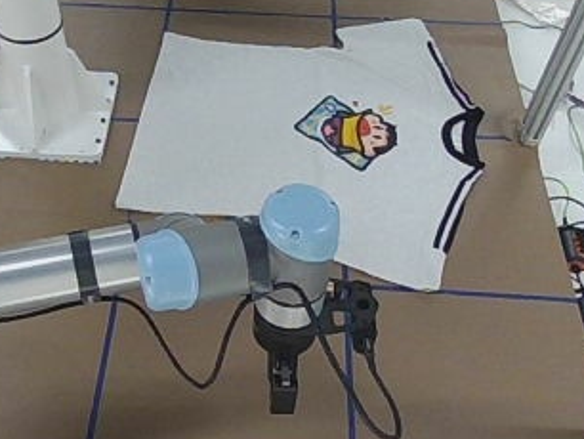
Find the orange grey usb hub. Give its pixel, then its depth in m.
(579, 245), 1.381 m
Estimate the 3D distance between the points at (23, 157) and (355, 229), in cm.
67.0
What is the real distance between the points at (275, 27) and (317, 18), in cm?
10.8
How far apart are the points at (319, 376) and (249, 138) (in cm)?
56.1
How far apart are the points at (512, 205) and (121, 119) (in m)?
0.803
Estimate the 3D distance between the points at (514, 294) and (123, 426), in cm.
70.8
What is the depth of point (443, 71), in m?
1.569
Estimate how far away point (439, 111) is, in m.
1.499
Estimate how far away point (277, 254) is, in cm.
65.5
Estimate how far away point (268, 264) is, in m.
0.656
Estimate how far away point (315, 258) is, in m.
0.654
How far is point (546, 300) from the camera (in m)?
1.218
